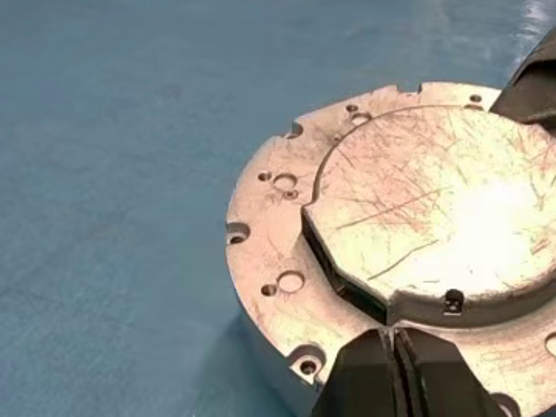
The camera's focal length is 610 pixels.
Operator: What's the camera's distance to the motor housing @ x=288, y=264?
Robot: about 11.9 centimeters
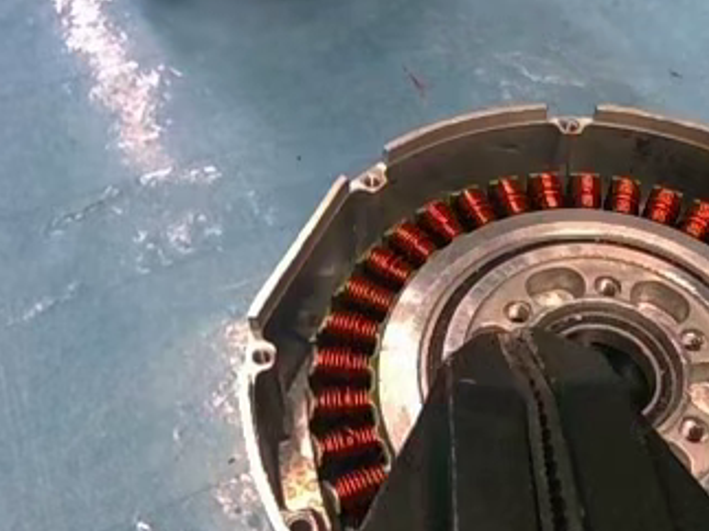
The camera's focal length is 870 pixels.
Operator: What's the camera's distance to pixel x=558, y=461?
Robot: about 7.1 centimeters
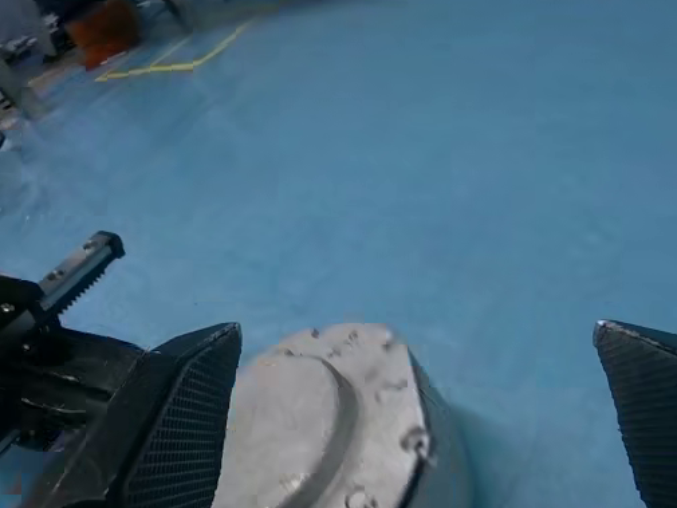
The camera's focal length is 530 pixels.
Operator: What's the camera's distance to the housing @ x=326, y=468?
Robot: about 13.5 centimeters
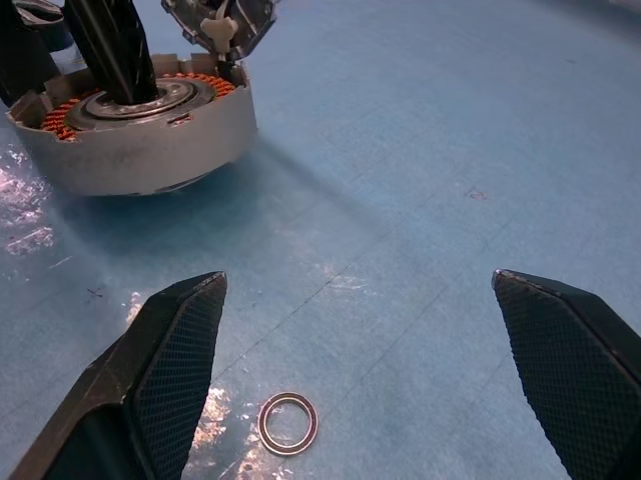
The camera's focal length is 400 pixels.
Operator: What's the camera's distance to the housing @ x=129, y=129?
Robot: about 14.6 centimeters
